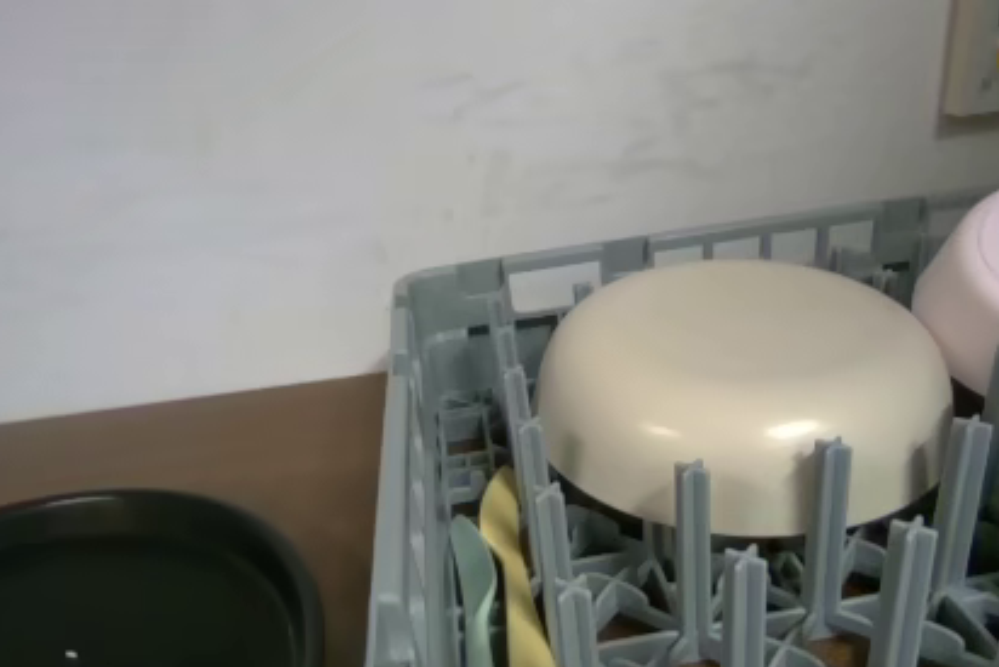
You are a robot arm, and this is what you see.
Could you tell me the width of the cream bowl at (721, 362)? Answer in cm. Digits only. 17.8
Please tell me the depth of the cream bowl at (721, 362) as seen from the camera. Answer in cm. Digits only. 33.8
